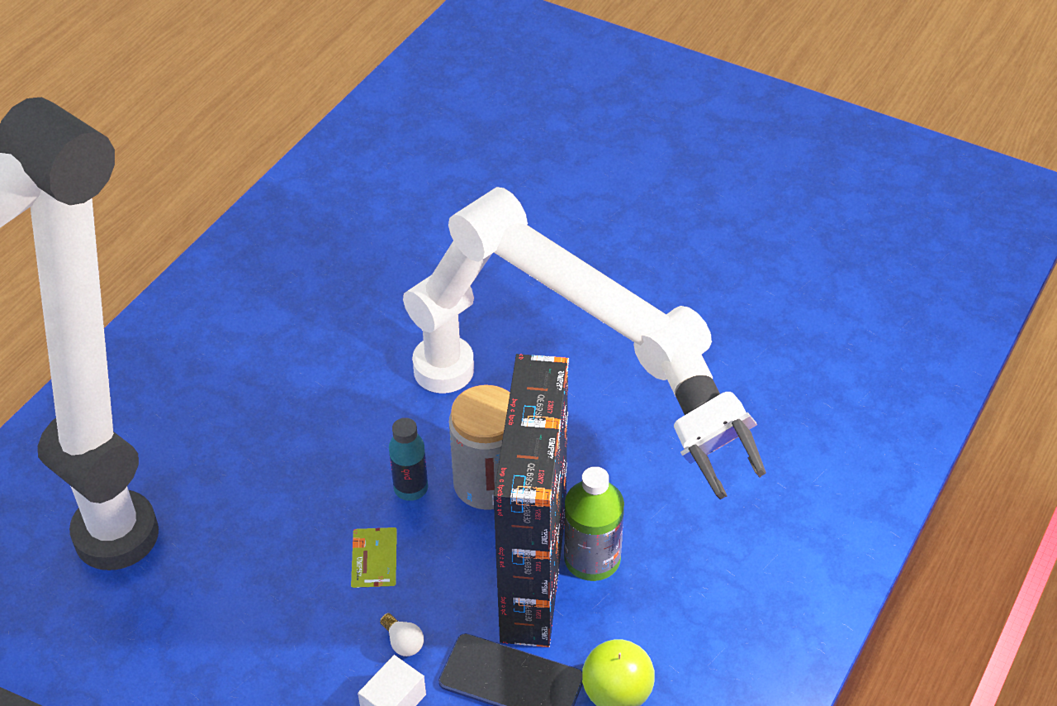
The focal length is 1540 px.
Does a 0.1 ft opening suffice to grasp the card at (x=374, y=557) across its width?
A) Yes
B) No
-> B) No
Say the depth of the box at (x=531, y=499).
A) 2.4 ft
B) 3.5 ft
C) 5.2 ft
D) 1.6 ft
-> C) 5.2 ft
